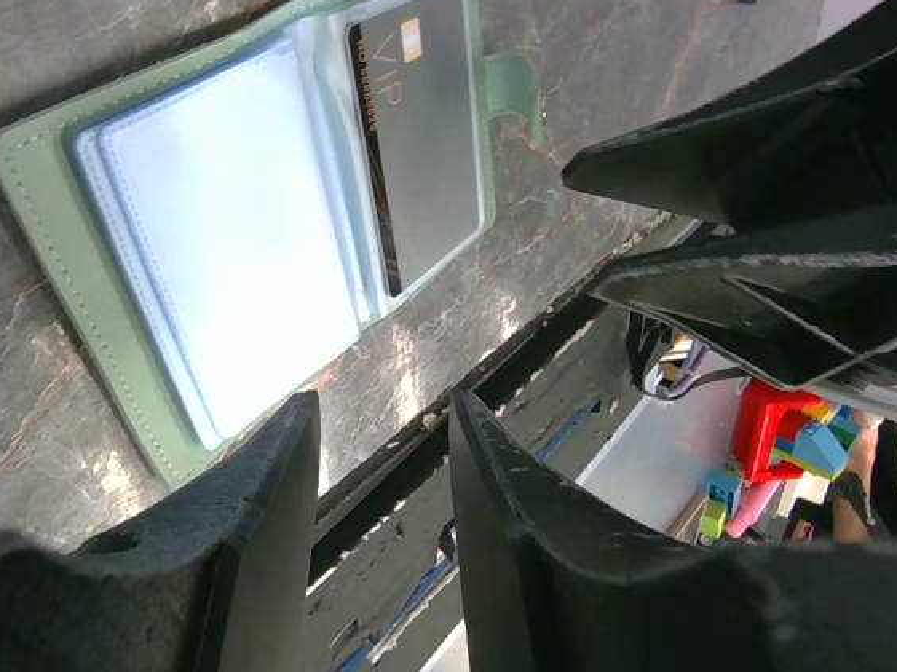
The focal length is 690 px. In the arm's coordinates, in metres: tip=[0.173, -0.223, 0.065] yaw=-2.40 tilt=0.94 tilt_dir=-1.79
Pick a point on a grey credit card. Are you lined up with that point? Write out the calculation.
Grey credit card: pixel (407, 45)
Where the gripper would land if lowered vertically: (234, 337)
Gap right in the image ~ 0.065 m
Gap up in the image ~ 0.071 m
Image right, in the arm's axes = (cos(yaw), sin(yaw)) = (cos(-2.40), sin(-2.40)) = (-0.737, -0.675)
Image up, in the arm's axes = (-sin(yaw), cos(yaw)) = (0.675, -0.737)
Move = gap right * image right + gap up * image up = 0.065 * (-0.737, -0.675) + 0.071 * (0.675, -0.737) = (0.000, -0.096) m
New position = tip + move = (0.173, -0.223) + (0.000, -0.096) = (0.173, -0.319) m
Distance to move = sqrt(0.000**2 + (-0.096)**2) = 0.096 m
Lined up (within 0.02 m)? 0.096 >= 0.02, so no
